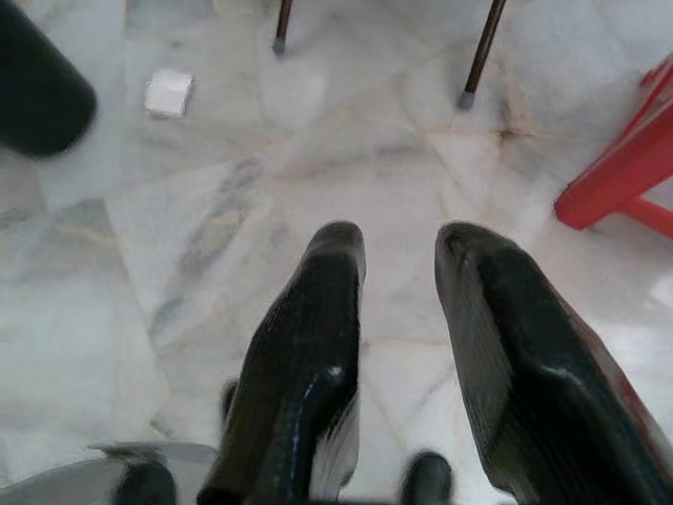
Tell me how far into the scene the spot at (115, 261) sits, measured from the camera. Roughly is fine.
Approximately 33 inches

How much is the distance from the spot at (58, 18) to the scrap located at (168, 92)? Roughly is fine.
Approximately 17 inches

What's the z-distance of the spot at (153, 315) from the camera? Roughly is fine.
Approximately 31 inches

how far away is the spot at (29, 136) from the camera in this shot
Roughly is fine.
Approximately 34 inches

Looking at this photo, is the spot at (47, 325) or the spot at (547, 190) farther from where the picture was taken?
The spot at (47, 325)

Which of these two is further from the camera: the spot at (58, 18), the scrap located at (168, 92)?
The spot at (58, 18)

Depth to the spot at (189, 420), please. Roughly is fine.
Approximately 28 inches

